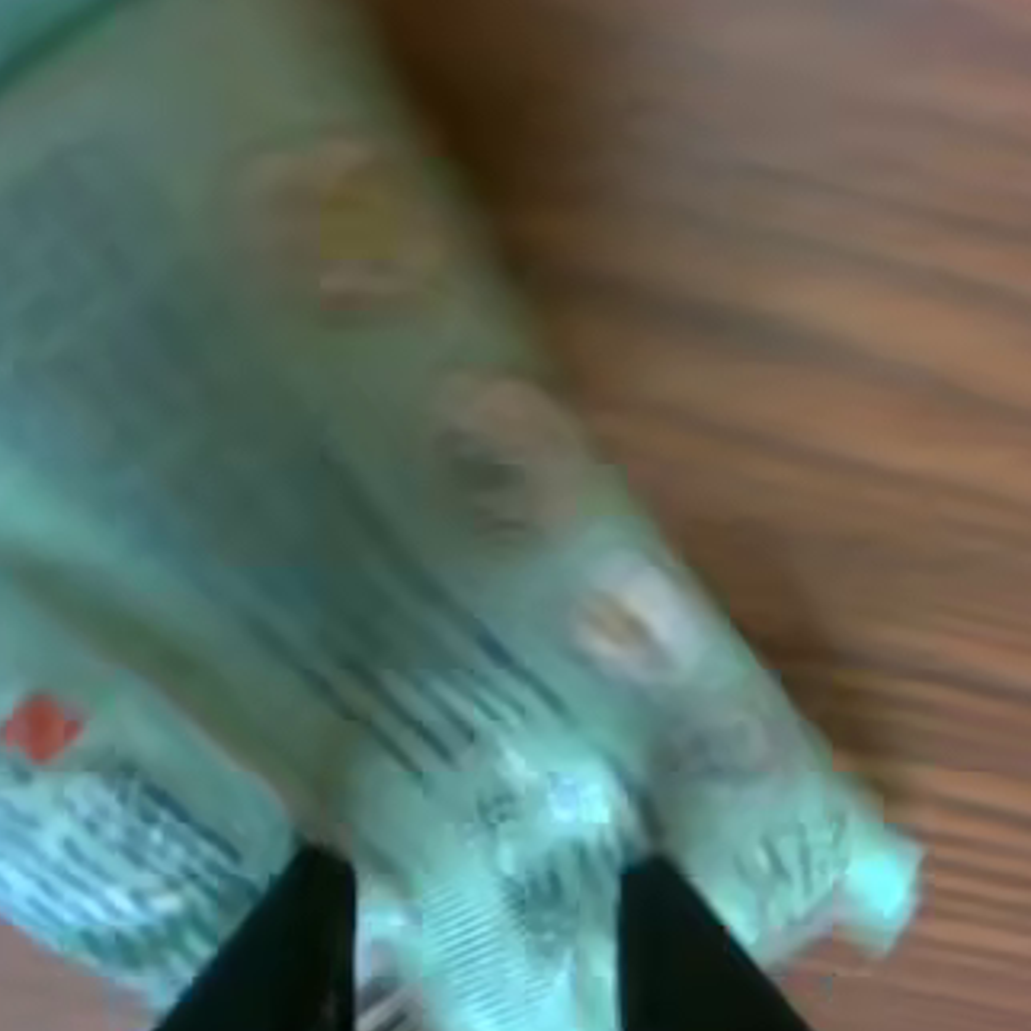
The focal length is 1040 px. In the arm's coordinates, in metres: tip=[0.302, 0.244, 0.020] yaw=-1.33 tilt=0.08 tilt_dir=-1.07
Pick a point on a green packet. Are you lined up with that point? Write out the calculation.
Green packet: at (145, 497)
Going straight down, the gripper lands at: (506, 831)
Offset right in the picture ≈ -0.030 m
Offset up in the picture ≈ 0.037 m
Picture right, in the arm's axes = (cos(yaw), sin(yaw)) = (cos(-1.33), sin(-1.33)) = (0.238, -0.971)
Picture up, in the arm's axes = (-sin(yaw), cos(yaw)) = (0.971, 0.238)
Move = offset right × picture right + offset up × picture up = -0.030 × (0.238, -0.971) + 0.037 × (0.971, 0.238) = (0.029, 0.038) m
New position = tip + move = (0.302, 0.244) + (0.029, 0.038) = (0.331, 0.282) m
Distance to move = √(0.029² + 0.038²) = 0.048 m
Lined up (within 0.02 m)? 0.048 ≥ 0.02, so no
